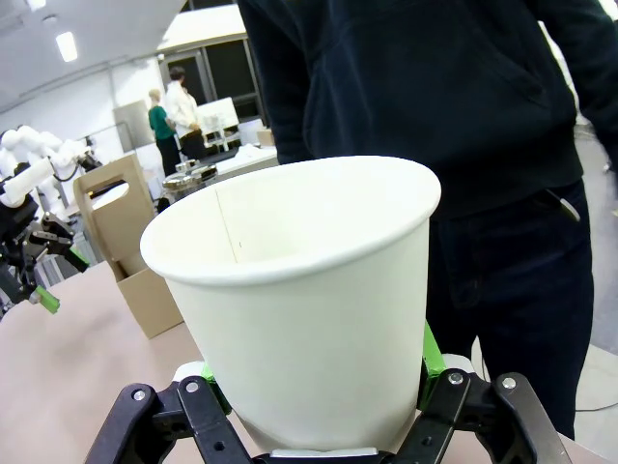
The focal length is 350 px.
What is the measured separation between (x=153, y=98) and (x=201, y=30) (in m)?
2.090

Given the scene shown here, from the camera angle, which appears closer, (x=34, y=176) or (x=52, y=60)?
(x=34, y=176)

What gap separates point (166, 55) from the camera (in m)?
5.321

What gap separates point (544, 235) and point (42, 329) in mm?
779

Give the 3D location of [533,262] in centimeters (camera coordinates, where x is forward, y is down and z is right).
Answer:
(30.9, 2.2, 22.9)

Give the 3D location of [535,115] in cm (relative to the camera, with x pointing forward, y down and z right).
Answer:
(23.7, -10.3, 18.7)

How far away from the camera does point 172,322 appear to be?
441 millimetres

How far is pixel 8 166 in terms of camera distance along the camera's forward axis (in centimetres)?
136.4

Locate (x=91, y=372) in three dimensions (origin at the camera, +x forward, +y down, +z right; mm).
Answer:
(376, 172, -284)

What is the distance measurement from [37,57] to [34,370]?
181.74 inches

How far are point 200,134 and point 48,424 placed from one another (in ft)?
13.395

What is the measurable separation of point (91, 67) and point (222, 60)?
7.824 feet

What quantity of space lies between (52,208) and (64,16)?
198.5 centimetres

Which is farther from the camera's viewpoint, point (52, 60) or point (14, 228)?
point (52, 60)

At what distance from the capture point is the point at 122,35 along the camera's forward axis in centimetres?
375.9

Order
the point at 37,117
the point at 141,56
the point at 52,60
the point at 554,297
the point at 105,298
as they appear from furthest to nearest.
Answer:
the point at 141,56 > the point at 37,117 > the point at 52,60 > the point at 105,298 > the point at 554,297

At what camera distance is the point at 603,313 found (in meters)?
1.278

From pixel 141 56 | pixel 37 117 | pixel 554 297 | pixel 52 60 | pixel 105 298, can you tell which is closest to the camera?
pixel 554 297

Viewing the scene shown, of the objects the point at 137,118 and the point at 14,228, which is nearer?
the point at 14,228

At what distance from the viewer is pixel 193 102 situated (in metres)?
3.860

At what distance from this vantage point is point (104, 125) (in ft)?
16.862

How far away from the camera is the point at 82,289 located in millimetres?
631

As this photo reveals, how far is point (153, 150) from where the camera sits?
5.532 m
